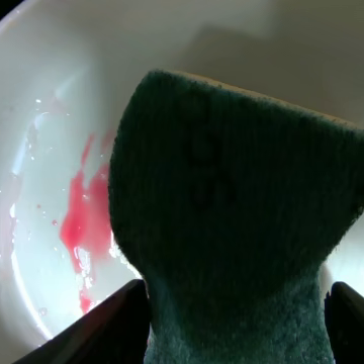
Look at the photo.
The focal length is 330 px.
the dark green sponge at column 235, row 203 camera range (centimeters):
8
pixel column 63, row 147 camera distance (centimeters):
11
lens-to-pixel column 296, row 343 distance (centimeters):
9
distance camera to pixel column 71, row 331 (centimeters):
7
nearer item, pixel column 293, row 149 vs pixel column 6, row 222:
pixel column 293, row 149
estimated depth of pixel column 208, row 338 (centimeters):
9
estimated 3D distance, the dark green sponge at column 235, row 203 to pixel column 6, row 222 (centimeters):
8
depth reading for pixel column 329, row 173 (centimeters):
7
